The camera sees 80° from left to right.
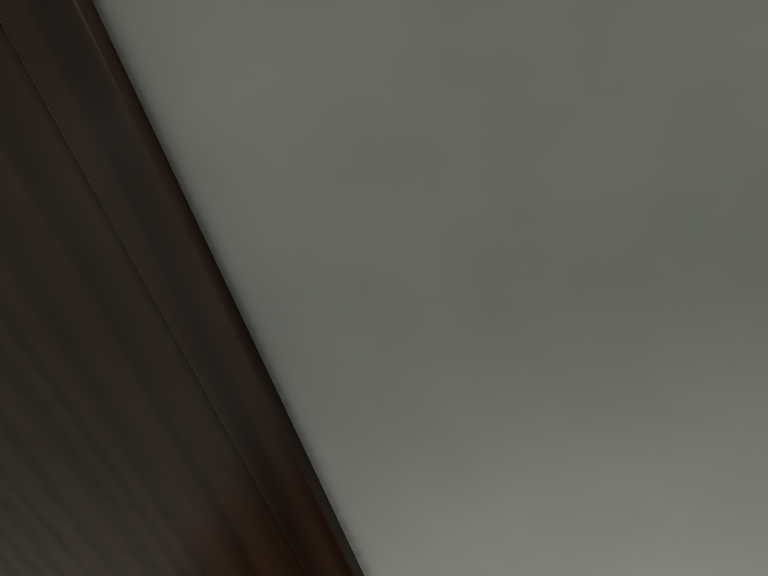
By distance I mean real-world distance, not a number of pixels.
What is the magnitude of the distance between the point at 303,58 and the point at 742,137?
19.9 cm

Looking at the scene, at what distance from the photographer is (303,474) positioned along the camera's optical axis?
355 millimetres

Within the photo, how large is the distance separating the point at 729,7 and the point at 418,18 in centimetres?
12.1

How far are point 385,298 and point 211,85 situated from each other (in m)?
0.149

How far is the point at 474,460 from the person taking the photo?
32.2 centimetres

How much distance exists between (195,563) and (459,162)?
0.487 meters

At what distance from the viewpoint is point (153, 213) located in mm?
271

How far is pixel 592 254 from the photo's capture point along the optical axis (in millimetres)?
235

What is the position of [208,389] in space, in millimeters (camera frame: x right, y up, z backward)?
(-127, -74, -333)

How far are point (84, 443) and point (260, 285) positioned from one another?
27.1cm

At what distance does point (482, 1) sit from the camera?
19.5 cm

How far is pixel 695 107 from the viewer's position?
0.195 metres

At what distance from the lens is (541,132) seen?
0.700 feet

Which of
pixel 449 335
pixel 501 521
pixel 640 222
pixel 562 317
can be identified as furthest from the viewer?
pixel 501 521

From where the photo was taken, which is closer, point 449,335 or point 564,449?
point 449,335

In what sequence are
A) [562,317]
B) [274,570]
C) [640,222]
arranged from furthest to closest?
[274,570]
[562,317]
[640,222]

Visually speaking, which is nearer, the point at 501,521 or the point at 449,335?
the point at 449,335

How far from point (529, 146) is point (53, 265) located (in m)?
0.320

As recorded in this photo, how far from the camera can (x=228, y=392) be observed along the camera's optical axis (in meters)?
0.330

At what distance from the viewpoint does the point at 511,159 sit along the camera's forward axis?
0.728ft

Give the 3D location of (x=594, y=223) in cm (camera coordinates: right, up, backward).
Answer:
(10.4, 3.2, -22.7)

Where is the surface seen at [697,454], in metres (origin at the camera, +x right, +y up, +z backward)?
(0.189, -0.101, -0.277)

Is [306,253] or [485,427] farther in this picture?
[485,427]
